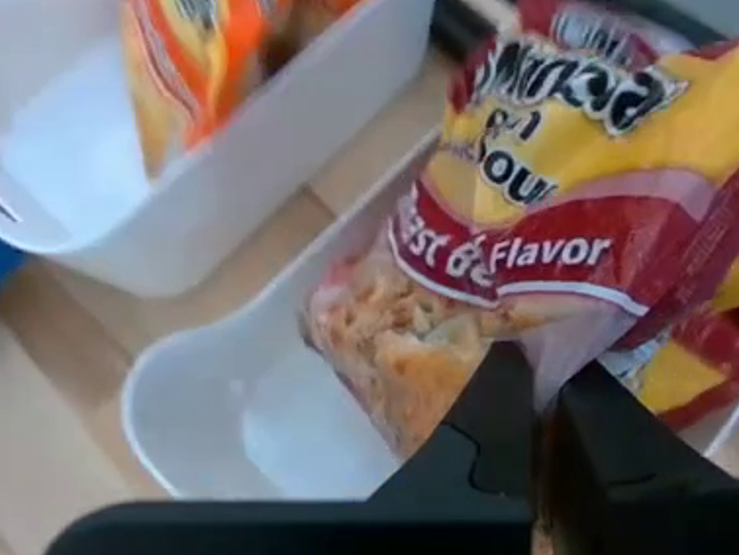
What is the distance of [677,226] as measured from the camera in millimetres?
86

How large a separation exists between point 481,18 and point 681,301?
23.9cm

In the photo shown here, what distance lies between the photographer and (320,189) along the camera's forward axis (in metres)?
0.287

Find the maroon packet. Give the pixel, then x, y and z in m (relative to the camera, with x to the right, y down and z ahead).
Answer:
[606,224], at (0.036, -0.008, 0.092)

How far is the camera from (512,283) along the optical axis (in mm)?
104

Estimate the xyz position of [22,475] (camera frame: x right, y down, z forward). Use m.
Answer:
(-0.128, 0.074, 0.258)

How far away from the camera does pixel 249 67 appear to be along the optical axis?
211 millimetres

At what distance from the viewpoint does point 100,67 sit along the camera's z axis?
310 mm

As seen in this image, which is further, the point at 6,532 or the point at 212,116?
the point at 6,532

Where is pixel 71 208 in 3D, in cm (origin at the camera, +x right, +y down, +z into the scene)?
(-12.6, -3.0, 29.1)

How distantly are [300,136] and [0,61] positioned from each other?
13.9 cm

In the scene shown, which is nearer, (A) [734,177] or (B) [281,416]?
(A) [734,177]

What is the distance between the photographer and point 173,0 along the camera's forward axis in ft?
0.772

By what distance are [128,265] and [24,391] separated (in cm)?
8.0

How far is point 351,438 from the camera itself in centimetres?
24.8

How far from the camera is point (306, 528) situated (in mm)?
36

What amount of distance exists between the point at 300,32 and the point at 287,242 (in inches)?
3.44
